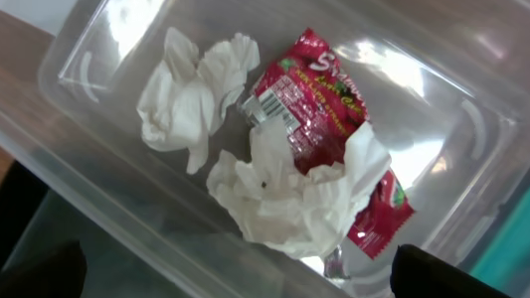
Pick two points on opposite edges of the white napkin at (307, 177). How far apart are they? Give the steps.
True size ≈ 9.2 cm
Endpoints: (240, 228), (371, 129)
Size in the image = √((371 − 240)² + (228 − 129)²) = 164 px
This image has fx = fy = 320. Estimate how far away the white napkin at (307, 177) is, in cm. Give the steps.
Distance = focal length × true size / size in the image = 320 × 9.2 / 164 = 18.0 cm
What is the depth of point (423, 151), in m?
0.218
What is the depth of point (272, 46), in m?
0.232
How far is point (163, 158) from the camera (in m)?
0.241
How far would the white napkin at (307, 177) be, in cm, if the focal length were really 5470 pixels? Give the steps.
Distance = focal length × true size / size in the image = 5470 × 9.2 / 164 = 306.9 cm
